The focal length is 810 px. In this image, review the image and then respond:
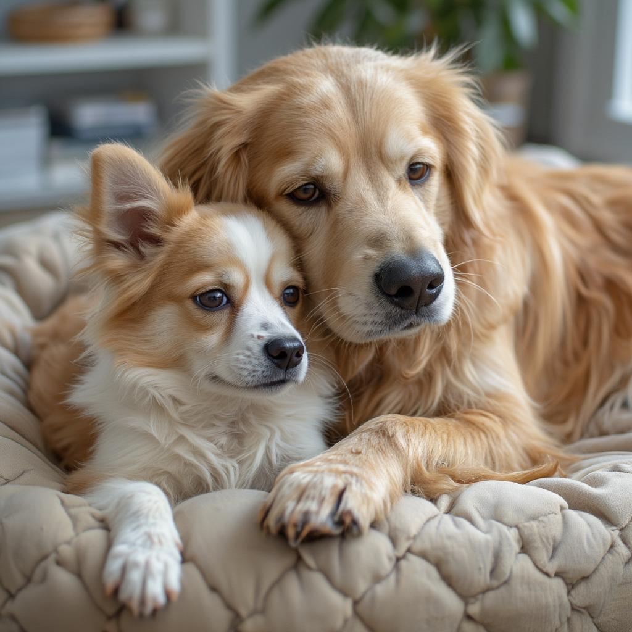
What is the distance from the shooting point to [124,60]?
3066 millimetres

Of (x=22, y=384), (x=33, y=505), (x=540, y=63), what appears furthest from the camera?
(x=540, y=63)

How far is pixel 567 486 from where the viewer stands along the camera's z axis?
128 cm

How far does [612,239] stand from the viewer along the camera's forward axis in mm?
1874

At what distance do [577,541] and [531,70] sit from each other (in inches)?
128

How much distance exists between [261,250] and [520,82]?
8.03 feet

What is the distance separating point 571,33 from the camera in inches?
141

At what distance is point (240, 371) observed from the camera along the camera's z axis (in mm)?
1260

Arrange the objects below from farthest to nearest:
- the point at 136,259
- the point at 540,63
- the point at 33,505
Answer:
1. the point at 540,63
2. the point at 136,259
3. the point at 33,505

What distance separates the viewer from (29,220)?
3180 mm

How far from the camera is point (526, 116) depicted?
158 inches

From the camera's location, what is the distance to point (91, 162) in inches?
49.5

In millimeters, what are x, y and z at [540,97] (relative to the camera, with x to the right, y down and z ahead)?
(1109, -1079, 3971)

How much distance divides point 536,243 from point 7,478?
1.13m

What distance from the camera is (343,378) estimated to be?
154 cm

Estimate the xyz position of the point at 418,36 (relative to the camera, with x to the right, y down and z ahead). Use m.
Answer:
(0.42, -1.14, 3.29)

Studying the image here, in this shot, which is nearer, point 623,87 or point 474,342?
point 474,342

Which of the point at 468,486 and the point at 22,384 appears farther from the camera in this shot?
the point at 22,384

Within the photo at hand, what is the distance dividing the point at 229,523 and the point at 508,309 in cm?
77

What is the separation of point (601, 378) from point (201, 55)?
6.87ft

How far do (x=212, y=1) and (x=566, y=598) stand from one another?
8.60 feet

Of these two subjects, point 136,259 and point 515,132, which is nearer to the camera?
point 136,259

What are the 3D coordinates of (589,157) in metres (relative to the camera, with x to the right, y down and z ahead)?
(1.23, -0.72, 3.63)
